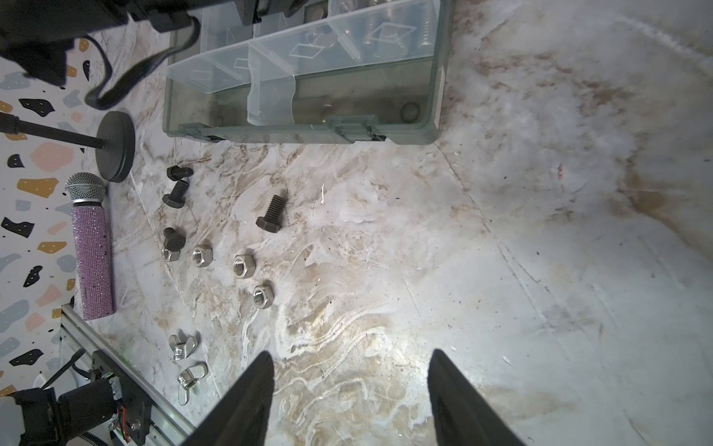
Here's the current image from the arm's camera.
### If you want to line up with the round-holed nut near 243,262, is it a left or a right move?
left

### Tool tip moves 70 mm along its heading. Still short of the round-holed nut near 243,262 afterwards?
yes

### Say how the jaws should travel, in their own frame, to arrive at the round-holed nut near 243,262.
117 mm left, 69 mm down and 159 mm forward

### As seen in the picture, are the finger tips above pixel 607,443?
yes

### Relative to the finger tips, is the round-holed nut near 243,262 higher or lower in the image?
higher

